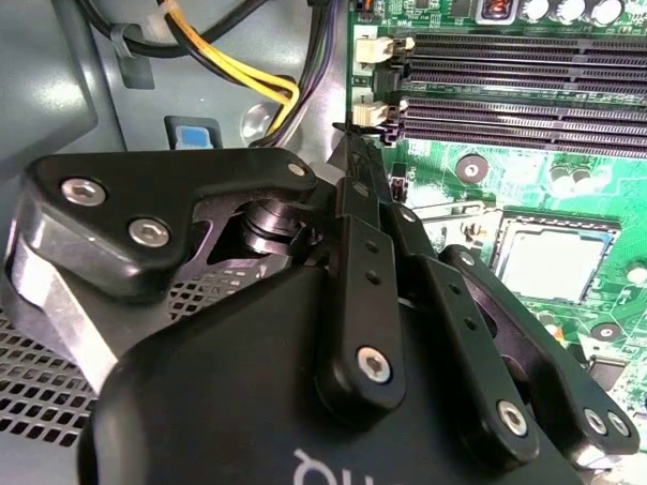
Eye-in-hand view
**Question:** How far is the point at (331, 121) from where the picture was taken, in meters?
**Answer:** Roughly 0.173m.

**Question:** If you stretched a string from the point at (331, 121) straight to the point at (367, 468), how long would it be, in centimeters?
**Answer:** 13.9cm

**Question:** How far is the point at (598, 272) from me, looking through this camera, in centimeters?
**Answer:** 17.4cm, roughly.

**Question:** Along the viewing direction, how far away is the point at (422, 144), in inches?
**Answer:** About 6.3in from the camera.

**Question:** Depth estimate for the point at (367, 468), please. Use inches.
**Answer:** I'd estimate 2.4in.

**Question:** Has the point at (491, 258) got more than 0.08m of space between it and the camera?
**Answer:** Yes

